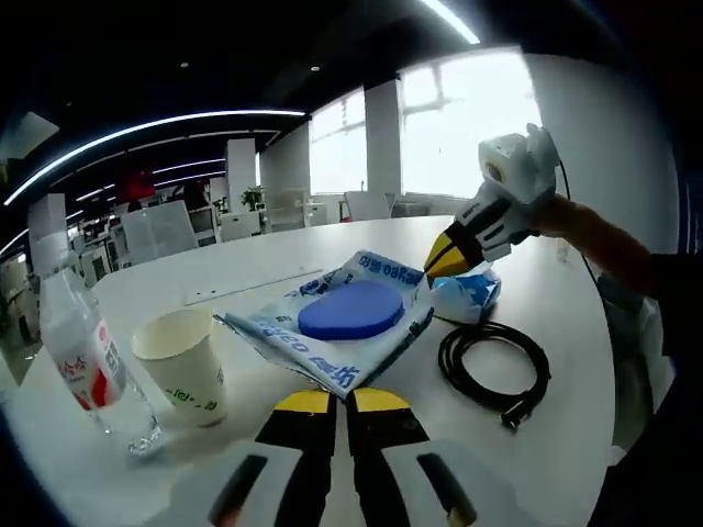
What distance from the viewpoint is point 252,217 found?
2719mm

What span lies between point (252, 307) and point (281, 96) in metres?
4.47

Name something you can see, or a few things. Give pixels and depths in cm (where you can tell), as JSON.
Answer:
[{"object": "small blue-white packet", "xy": [467, 294], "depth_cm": 27.0}, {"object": "paper cup", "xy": [181, 362], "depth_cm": 11.6}, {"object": "white round table", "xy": [275, 258], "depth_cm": 60.2}, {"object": "clear water bottle", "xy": [76, 340]}, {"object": "coiled black cable", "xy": [493, 362]}]

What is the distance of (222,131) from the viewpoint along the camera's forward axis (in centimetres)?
392.2

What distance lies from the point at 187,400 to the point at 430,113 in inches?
120.74

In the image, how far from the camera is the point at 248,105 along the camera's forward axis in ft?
10.14

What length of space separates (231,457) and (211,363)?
118 mm

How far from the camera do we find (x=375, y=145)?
2.90 metres

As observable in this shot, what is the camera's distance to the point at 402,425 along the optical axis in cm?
6.6

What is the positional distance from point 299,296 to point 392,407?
0.15 metres

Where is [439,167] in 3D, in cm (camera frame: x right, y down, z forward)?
(106.1, -127.0, 229.2)

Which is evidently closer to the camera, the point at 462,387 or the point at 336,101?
the point at 462,387

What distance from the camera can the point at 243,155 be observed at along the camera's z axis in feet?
15.80

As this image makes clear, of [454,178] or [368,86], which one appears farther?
[368,86]

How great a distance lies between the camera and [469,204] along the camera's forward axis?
0.756 ft

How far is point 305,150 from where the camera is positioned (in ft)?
14.26

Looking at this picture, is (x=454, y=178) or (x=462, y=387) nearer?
(x=462, y=387)

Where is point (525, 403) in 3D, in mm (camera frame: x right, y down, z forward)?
(155, 108, 135)
